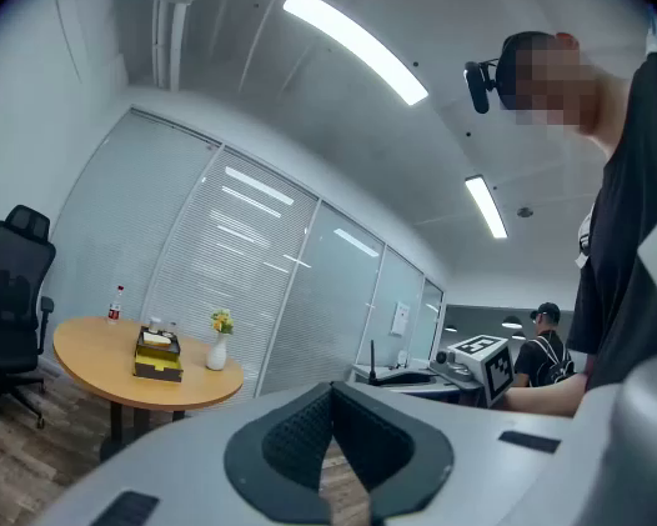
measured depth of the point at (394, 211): 2.686 meters
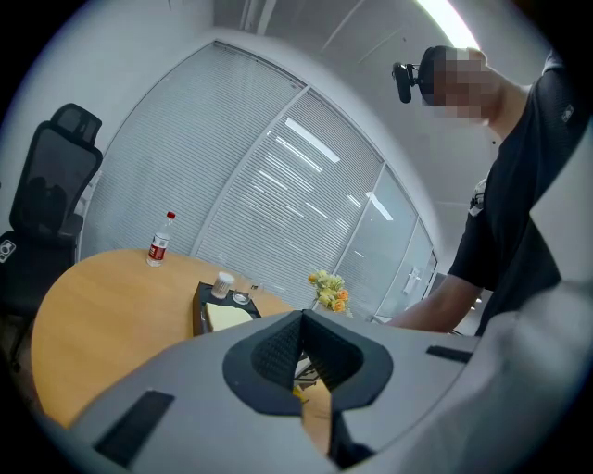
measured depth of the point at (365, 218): 1.310 meters
